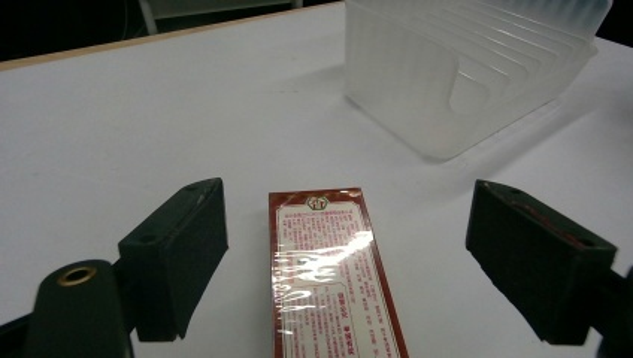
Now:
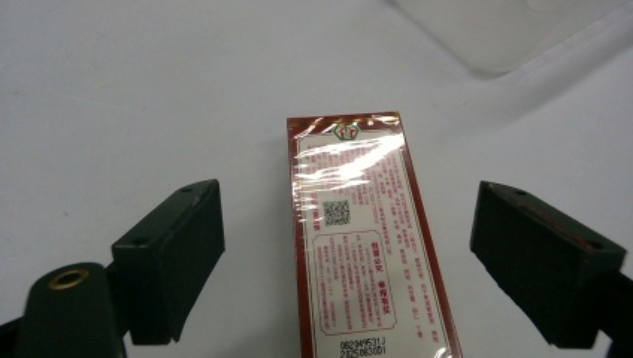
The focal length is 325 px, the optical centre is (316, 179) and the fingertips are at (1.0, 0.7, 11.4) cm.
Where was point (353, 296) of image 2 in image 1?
[321, 339]
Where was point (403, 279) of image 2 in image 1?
[365, 324]
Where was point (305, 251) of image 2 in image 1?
[280, 301]
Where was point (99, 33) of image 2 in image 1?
[115, 127]
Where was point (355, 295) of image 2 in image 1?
[323, 338]
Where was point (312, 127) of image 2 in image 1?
[289, 199]
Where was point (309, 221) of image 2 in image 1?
[285, 276]
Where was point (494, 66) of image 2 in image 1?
[439, 153]
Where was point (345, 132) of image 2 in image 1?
[316, 203]
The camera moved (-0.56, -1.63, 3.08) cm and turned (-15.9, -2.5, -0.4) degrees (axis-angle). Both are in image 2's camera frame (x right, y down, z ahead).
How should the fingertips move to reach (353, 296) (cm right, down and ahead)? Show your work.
Match in image 1: (321, 339)
Lens distortion: small
Corrected for the turn = (321, 339) rotated by (15.9, 2.5, 0.4) degrees = (333, 238)
Shift in y = 238 - 296 = -58 px
Pixels from centre = 238 - 179 = 59 px
Depth = (focal length * move down - pixels from centre * move ahead) / shift = (325 * (-1.63) - 59 * 3.08) / (-58) = (-529.75 - 181.72) / (-58) = -711.47 / (-58) = 12.3 cm
Right of the camera = (x - centre x) * depth / focal length = (353 - 316) * 12.3 / 325 = 1.4 cm
Down from the camera = (y - centre y) * depth / focal length = (296 - 179) * 12.3 / 325 = 4.4 cm
From the fingertips = (right, down, depth) - fingertips = (1.4, 4.4, 12.3) - (1.0, 0.7, 11.4) = (0.4, 3.7, 0.9) cm
Would the fingertips close on that exact spot? no
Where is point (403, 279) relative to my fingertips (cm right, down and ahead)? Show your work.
Match in image 1: (365, 324)
Lens distortion: small
Corrected for the turn = (365, 324) rotated by (15.9, 2.5, 0.4) degrees = (375, 226)
Shift in y = 226 - 279 = -53 px
Pixels from centre = 226 - 179 = 47 px
Depth = (focal length * move down - pixels from centre * move ahead) / shift = (325 * (-1.63) - 47 * 3.08) / (-53) = (-529.75 - 144.76) / (-53) = -674.51 / (-53) = 12.7 cm
Right of the camera = (x - centre x) * depth / focal length = (403 - 316) * 12.7 / 325 = 3.4 cm
Down from the camera = (y - centre y) * depth / focal length = (279 - 179) * 12.7 / 325 = 3.9 cm
From the fingertips = (right, down, depth) - fingertips = (3.4, 3.9, 12.7) - (1.0, 0.7, 11.4) = (2.4, 3.2, 1.3) cm
Would the fingertips close on that exact spot? no
